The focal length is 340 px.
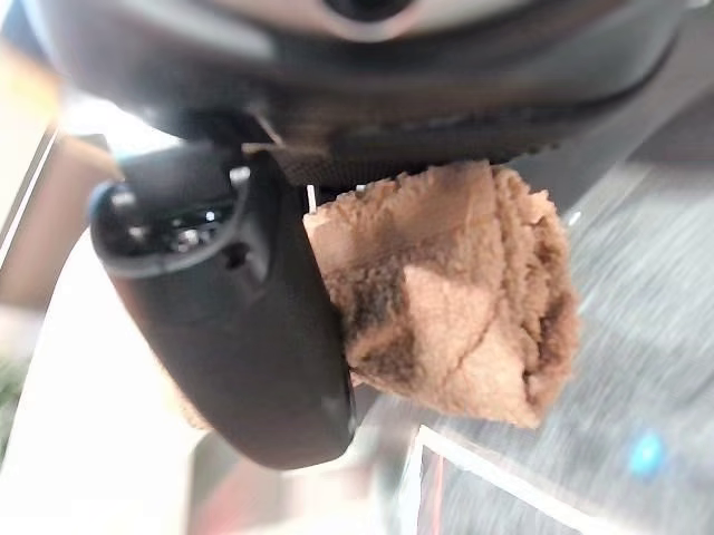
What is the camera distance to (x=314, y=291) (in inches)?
2.81

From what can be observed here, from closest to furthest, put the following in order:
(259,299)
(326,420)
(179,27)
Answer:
(179,27)
(259,299)
(326,420)

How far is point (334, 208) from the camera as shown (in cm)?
8.3

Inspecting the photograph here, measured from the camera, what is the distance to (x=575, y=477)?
373 millimetres

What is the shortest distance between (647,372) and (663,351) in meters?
0.028

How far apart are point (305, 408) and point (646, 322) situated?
1.473 feet

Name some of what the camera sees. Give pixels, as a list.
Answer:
- cloth (453, 290)

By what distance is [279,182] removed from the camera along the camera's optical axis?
0.206 ft

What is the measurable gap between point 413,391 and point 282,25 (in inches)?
2.90

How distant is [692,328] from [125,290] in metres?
0.496

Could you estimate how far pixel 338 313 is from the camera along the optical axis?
0.266 ft

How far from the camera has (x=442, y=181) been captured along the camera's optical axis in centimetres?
7.1

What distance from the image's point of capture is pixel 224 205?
0.194 feet

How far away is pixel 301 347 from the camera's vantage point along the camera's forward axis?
0.230ft

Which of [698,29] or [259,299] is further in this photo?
[698,29]

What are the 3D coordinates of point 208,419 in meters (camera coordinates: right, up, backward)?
(-0.032, -0.031, -0.073)

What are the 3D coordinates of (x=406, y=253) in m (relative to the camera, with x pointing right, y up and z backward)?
(0.012, 0.005, -0.076)

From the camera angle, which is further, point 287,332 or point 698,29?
point 698,29
